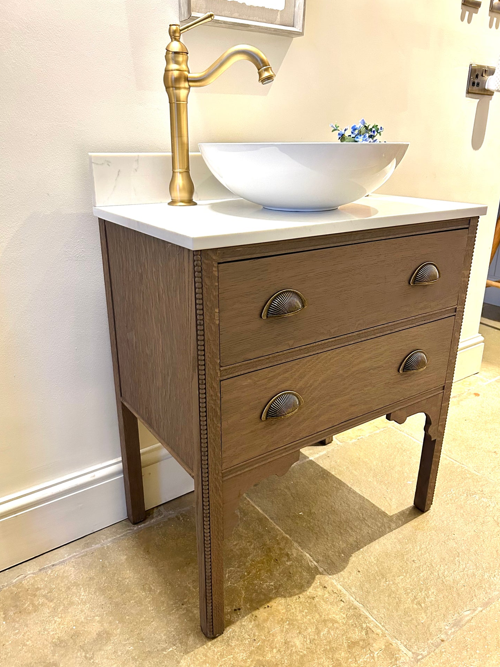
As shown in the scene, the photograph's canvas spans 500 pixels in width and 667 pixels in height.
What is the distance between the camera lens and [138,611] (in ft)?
3.39

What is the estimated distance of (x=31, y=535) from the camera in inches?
45.6

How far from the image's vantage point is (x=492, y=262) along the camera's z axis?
3.07m

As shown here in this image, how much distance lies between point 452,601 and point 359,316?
0.64m

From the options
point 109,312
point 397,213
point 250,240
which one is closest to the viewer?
point 250,240

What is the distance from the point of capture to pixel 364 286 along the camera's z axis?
3.06 feet

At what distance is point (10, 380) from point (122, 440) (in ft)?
0.92

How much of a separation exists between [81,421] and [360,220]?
2.58 ft

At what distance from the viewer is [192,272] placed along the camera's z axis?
725mm

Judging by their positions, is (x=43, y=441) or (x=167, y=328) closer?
(x=167, y=328)

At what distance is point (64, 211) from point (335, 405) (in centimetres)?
68

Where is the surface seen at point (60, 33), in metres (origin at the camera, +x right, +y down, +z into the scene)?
(-0.36, -0.56, 0.95)

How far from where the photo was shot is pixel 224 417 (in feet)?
2.69

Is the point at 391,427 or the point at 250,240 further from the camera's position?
the point at 391,427

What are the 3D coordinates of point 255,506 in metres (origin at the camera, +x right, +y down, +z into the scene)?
(0.01, 0.46, 1.34)

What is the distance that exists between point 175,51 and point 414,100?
0.91 m

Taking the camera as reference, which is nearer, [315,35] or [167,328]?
[167,328]

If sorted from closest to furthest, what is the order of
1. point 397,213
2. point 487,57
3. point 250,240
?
1. point 250,240
2. point 397,213
3. point 487,57

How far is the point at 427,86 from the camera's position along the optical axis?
157 cm

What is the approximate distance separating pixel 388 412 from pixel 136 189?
0.73m

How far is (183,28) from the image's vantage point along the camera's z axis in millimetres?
945

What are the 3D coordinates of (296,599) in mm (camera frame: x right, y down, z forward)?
(99, 560, 1060)

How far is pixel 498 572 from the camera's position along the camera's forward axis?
3.73 feet
